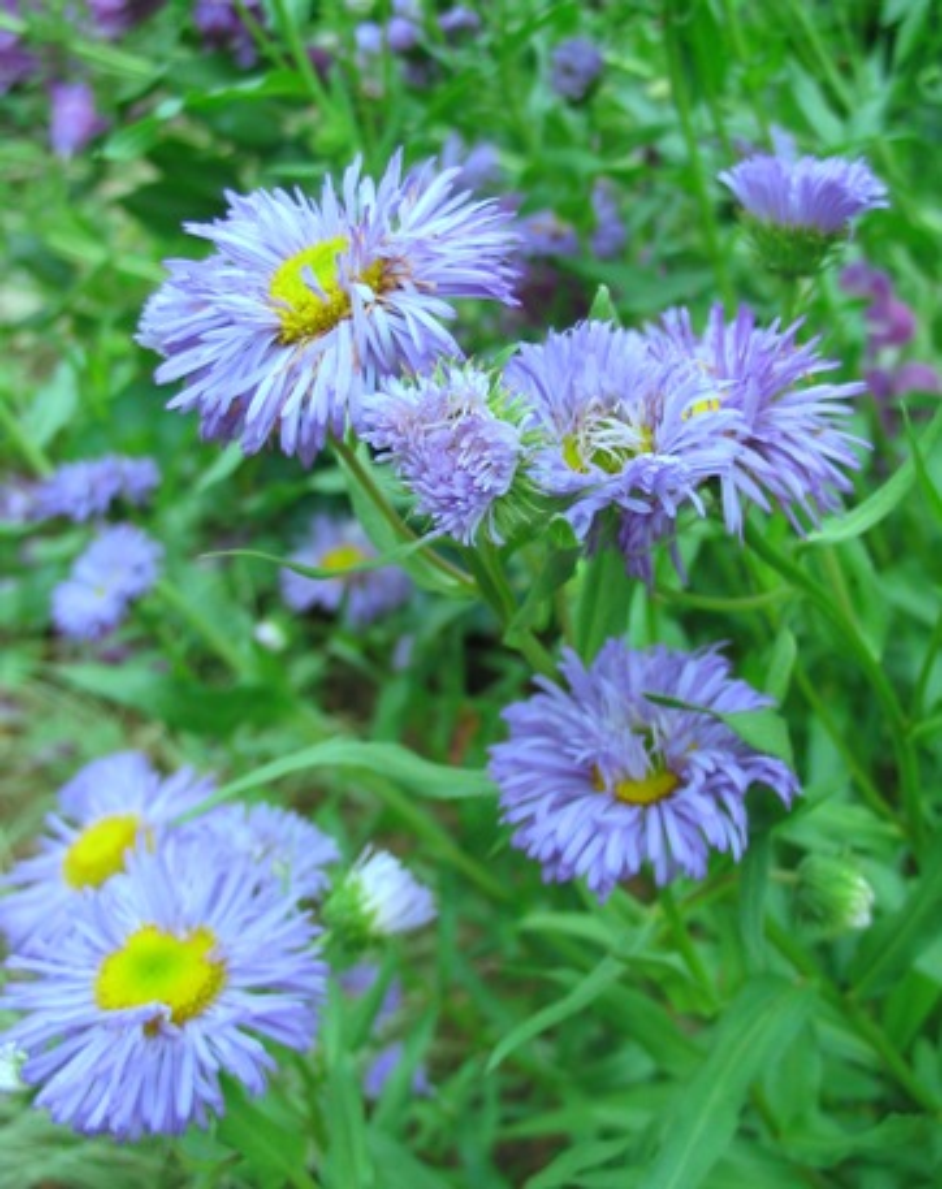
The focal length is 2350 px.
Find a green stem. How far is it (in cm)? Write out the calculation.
Position in the image: (867, 669)
Endpoints: (750, 526), (922, 844)
Apparent span = √((922 − 750)² + (844 − 526)²) = 362 px
Actual span ≈ 4.9 cm
Distance = focal length × actual span ÷ apparent span = 2350 × 4.9 ÷ 362 = 31.8 cm
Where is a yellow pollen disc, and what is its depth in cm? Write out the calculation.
Position in the image: (162, 974)
Endpoints: (94, 982), (225, 966)
Apparent span = √((225 − 94)² + (982 − 966)²) = 132 px
Actual span ≈ 1.7 cm
Distance = focal length × actual span ÷ apparent span = 2350 × 1.7 ÷ 132 = 30.3 cm
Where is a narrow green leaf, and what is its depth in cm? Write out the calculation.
Position in the image: (370, 763)
Endpoints: (217, 789), (485, 774)
Apparent span = √((485 − 217)² + (789 − 774)²) = 268 px
Actual span ≈ 3.5 cm
Distance = focal length × actual span ÷ apparent span = 2350 × 3.5 ÷ 268 = 30.7 cm
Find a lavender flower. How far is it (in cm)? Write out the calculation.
Position in the image: (321, 303)
Endpoints: (160, 381), (498, 209)
Apparent span = √((498 − 160)² + (381 − 209)²) = 379 px
Actual span ≈ 4.5 cm
Distance = focal length × actual span ÷ apparent span = 2350 × 4.5 ÷ 379 = 27.9 cm
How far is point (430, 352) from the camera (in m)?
0.272
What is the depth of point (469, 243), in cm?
27.7
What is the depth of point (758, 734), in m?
0.281
